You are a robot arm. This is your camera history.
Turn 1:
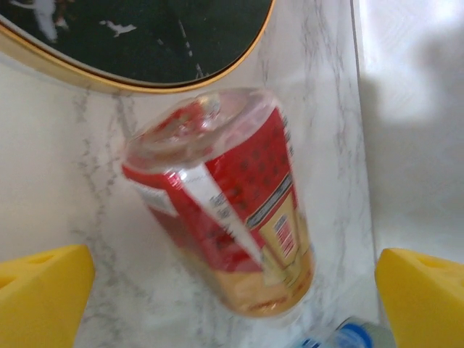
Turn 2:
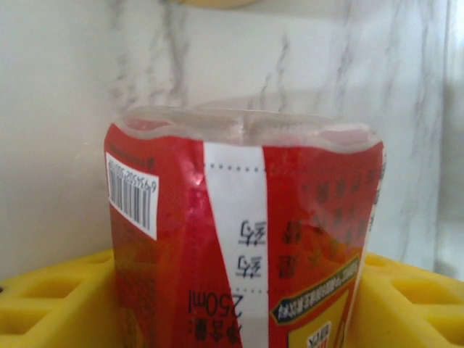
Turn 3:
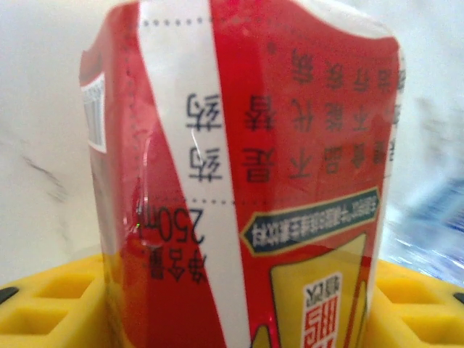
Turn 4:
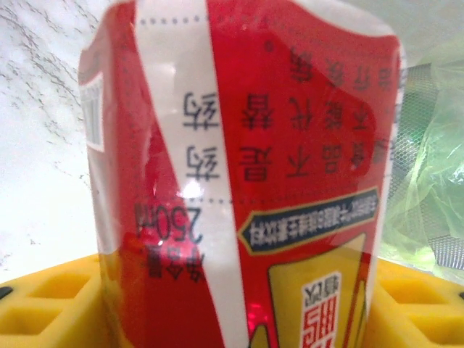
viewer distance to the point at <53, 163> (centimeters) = 18.7
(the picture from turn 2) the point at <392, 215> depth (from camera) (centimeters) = 22.9
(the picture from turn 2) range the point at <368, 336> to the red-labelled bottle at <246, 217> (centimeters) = 5.0
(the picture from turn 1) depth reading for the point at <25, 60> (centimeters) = 8.7
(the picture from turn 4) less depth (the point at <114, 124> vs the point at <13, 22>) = point at <114, 124>
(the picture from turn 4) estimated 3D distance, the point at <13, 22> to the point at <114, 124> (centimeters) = 17.9
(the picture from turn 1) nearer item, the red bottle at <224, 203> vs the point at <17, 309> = point at <17, 309>
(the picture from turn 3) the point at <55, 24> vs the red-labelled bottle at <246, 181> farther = point at <55, 24>
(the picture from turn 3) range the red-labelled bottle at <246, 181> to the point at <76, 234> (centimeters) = 8.2
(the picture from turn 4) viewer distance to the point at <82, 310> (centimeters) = 5.9
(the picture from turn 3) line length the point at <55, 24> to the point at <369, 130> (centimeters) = 9.8
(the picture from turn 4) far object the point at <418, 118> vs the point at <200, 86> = point at <418, 118>
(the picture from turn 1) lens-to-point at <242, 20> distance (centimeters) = 13.0
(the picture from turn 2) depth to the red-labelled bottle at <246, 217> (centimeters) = 4.9
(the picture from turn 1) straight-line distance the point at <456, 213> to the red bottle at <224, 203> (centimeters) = 32.3
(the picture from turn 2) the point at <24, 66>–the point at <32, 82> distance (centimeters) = 0.4
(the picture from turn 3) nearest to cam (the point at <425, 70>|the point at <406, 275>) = point at <406, 275>
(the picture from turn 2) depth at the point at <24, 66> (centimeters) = 6.5
